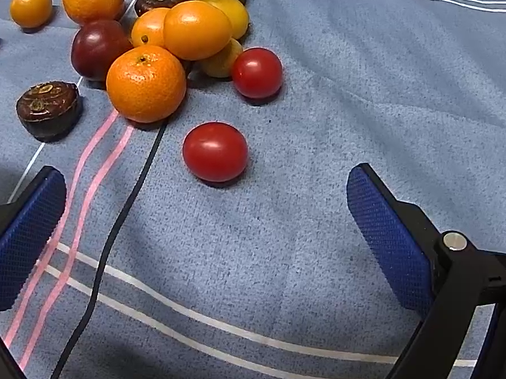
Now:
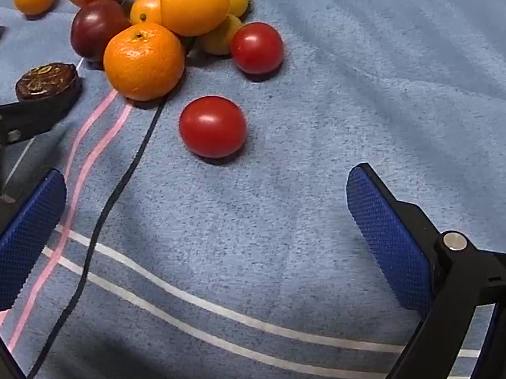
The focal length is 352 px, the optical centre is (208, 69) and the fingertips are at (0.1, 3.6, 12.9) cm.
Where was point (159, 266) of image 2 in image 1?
[166, 286]
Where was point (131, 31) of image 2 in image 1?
[134, 54]
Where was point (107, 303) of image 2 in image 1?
[118, 323]
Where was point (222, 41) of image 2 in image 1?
[223, 64]
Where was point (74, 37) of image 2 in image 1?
[75, 56]
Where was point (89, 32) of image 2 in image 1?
[91, 52]
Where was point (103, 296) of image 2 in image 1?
[113, 317]
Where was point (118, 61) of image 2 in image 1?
[122, 85]
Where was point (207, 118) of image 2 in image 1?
[211, 144]
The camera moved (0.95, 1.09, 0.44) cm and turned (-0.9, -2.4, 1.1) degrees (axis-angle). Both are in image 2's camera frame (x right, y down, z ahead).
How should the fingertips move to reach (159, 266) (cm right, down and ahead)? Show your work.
Match in image 1: (166, 286)
Lens distortion: large, but it has little effect on this depth
Without the rotation = (166, 286) rotated by (0.9, 2.4, -1.1) degrees = (185, 278)
Parallax in x = 185 - 159 = 26 px
Pixels from centre = 185 - 208 = -23 px
Depth = (focal length * move right - pixels from centre * move ahead) / parallax = (352 * 0.95 - (-23) * 0.44) / 26 = (334.4 - (-10.12)) / 26 = 344.52 / 26 = 13.3 cm
Right of the camera ≈ -2.1 cm
Down from the camera ≈ 8.5 cm
Offset = (right, down, depth) - fingertips = (-2.1, 8.5, 13.3) - (0.1, 3.6, 12.9) = (-2.2, 4.9, 0.4) cm
Between the fingers? no
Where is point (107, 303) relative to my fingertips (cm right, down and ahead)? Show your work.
Match in image 1: (118, 323)
Lens distortion: large, but it has little effect on this depth
Without the rotation = (118, 323) rotated by (0.9, 2.4, -1.1) degrees = (139, 314)
Parallax in x = 139 - 107 = 32 px
Pixels from centre = 139 - 208 = -69 px
Depth = (focal length * move right - pixels from centre * move ahead) / parallax = (352 * 0.95 - (-69) * 0.44) / 32 = (334.4 - (-30.36)) / 32 = 364.76 / 32 = 11.4 cm
Right of the camera ≈ -4.1 cm
Down from the camera ≈ 9.4 cm
Offset = (right, down, depth) - fingertips = (-4.1, 9.4, 11.4) - (0.1, 3.6, 12.9) = (-4.2, 5.8, -1.5) cm
Between the fingers? no
